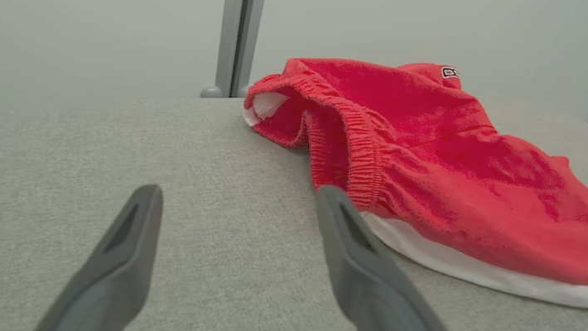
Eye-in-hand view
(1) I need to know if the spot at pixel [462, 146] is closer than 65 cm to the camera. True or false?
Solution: true
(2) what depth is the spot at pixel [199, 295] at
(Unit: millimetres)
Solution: 205 mm
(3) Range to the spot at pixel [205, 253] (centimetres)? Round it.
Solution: 23 cm
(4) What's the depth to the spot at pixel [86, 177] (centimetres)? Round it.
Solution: 26 cm
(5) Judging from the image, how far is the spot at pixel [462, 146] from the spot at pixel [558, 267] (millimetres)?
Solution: 120 mm
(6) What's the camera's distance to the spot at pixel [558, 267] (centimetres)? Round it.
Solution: 25 cm
